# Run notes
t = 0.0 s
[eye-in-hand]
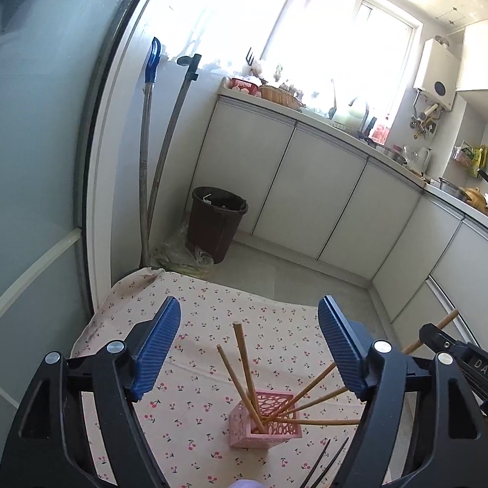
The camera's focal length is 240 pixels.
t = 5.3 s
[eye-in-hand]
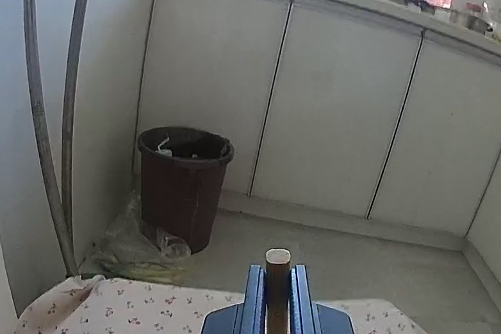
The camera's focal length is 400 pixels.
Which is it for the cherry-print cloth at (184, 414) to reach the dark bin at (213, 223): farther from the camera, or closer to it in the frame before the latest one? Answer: Farther.
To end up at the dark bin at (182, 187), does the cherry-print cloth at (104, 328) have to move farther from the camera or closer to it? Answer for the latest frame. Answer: Farther.
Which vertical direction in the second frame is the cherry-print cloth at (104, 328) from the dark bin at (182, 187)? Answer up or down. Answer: Down.
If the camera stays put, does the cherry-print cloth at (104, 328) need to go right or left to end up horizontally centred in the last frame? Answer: Right.
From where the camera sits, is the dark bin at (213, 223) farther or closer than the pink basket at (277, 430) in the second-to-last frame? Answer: Farther.
